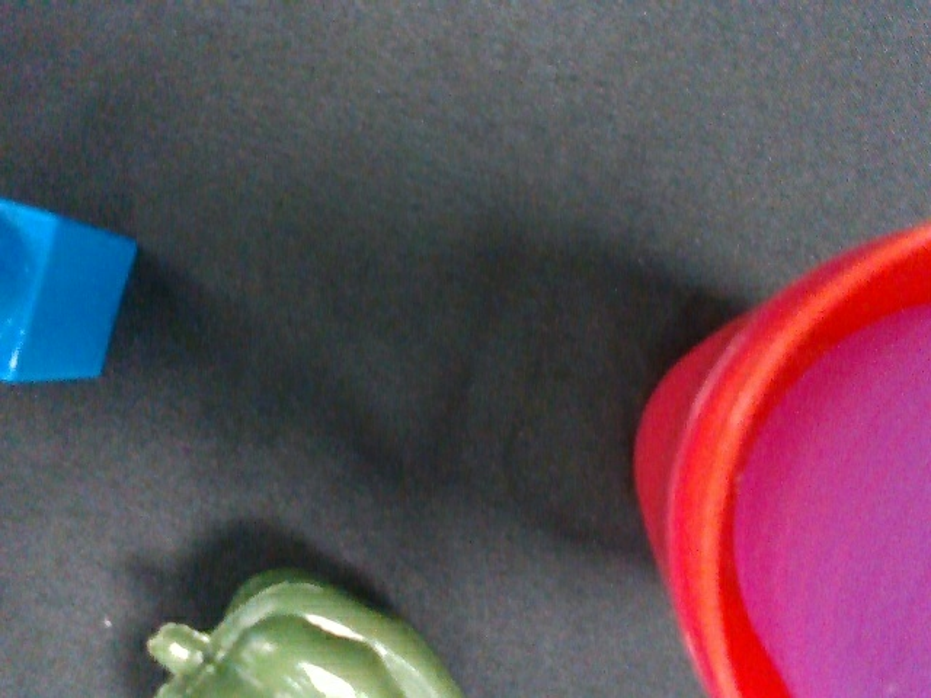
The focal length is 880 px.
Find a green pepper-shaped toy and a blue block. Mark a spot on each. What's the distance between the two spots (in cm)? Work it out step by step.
Green pepper-shaped toy: pixel (296, 639), depth ≈ 15.8 cm
Blue block: pixel (66, 268), depth ≈ 16.8 cm
Difference in the image plane ≈ 8.1 cm
Depth difference = 16.8 - 15.8 = 1.0 cm
Straight-line distance = √(difference in the image plane² + depth difference²) = √(8.1² + 1.0²) = 8.2 cm
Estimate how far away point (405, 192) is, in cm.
19.4
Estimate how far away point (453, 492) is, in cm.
19.4
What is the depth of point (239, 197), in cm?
19.5
